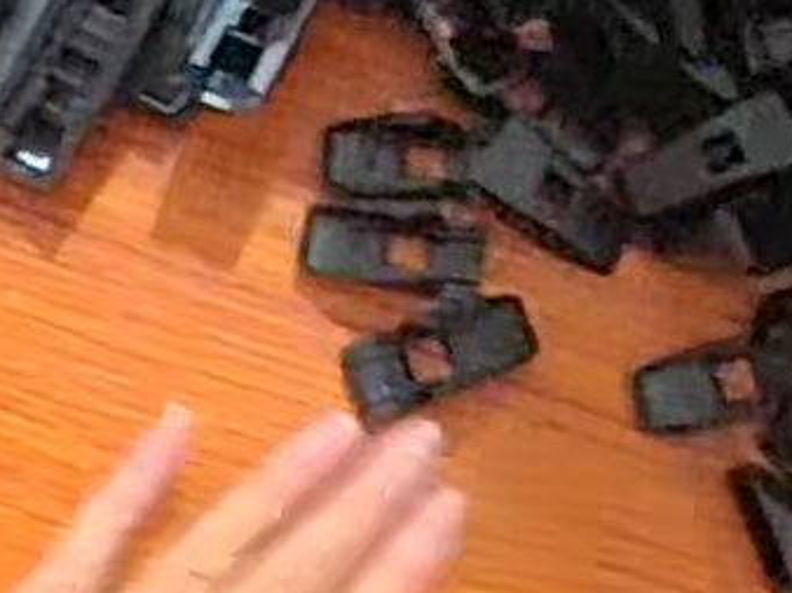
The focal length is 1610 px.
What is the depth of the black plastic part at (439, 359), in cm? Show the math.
Opposite edges: (345, 388), (528, 313)
Real size ~ 4.4 cm
Size in the image = sqrt((528 - 345)**2 + (388 - 313)**2) = 198 px
Distance from the camera = focal length * real size / size in the image = 1610 * 4.4 / 198 = 35.8 cm
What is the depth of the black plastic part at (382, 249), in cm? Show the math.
Opposite edges: (300, 236), (485, 261)
Real size ~ 4.2 cm
Size in the image = sqrt((485 - 300)**2 + (261 - 236)**2) = 187 px
Distance from the camera = focal length * real size / size in the image = 1610 * 4.2 / 187 = 36.2 cm
